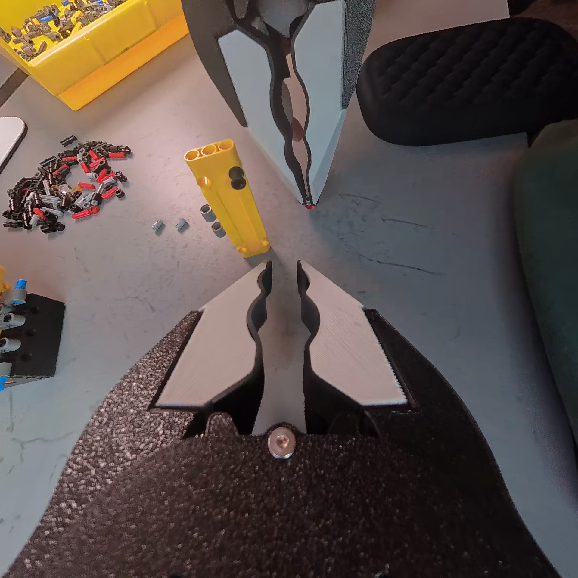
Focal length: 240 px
range to the spot at pixel (559, 57) (centimeters) = 19.8
depth order the spot at pixel (403, 94) vs the spot at pixel (496, 389) - farther = spot at pixel (403, 94)
camera-to-spot at pixel (16, 500) distance (centimeters) = 14.7
